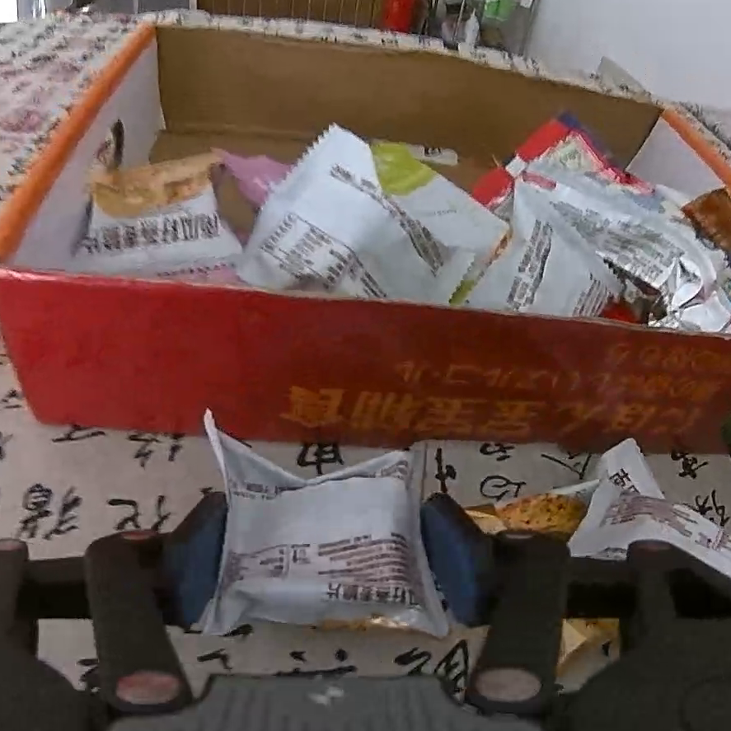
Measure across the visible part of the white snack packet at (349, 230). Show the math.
Real size ≈ 7.1 cm
Edge pixels: (270, 195), (462, 282)
Size in pixels = √((462 - 270)² + (282 - 195)²) = 211 px
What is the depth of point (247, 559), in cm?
13.2
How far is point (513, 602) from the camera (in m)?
0.078
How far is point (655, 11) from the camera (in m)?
1.112
